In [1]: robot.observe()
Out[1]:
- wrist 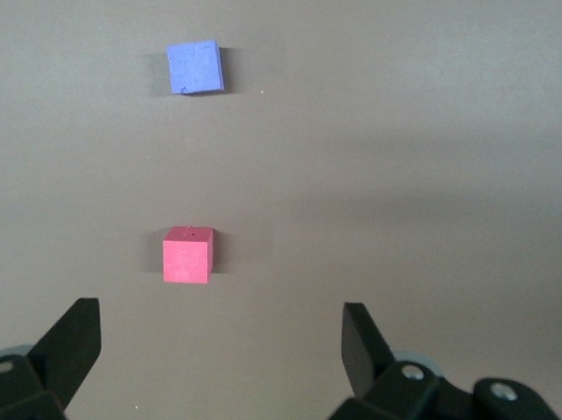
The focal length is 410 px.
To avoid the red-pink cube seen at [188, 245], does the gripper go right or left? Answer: right
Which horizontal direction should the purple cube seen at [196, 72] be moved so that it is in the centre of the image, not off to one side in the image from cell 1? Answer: right
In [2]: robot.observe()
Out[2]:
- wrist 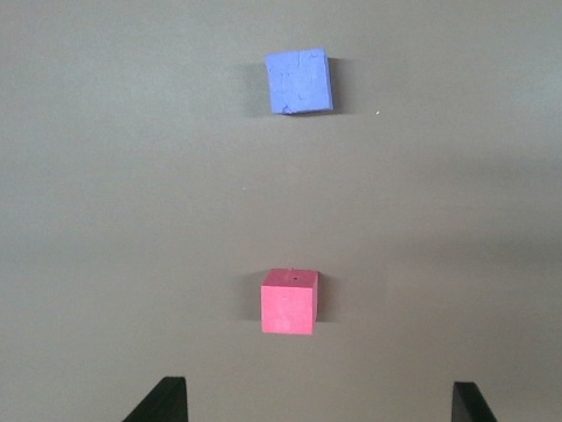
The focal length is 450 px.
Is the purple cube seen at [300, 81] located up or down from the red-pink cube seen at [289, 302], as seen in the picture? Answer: up
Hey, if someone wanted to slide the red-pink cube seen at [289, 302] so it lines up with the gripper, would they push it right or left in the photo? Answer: right
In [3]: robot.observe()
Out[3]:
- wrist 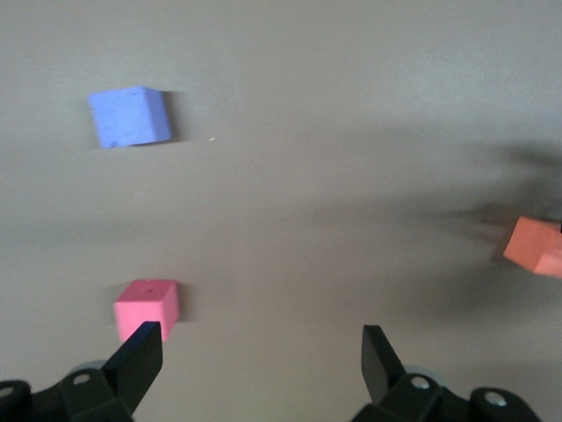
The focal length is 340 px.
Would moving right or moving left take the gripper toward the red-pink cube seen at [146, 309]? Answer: left
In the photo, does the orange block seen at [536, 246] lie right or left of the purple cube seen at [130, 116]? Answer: right
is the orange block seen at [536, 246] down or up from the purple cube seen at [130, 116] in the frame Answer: down
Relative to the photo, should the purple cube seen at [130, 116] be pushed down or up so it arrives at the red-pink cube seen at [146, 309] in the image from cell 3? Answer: down
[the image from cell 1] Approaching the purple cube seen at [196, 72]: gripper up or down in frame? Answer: up
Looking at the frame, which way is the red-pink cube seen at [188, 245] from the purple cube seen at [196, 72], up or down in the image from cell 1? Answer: down
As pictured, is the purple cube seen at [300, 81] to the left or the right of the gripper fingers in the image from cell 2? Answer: left
